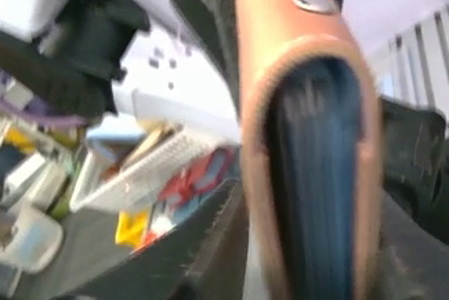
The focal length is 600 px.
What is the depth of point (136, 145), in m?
1.022
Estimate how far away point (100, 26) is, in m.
0.454
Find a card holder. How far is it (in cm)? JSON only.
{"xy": [310, 108], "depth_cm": 9.1}
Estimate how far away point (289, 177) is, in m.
0.096
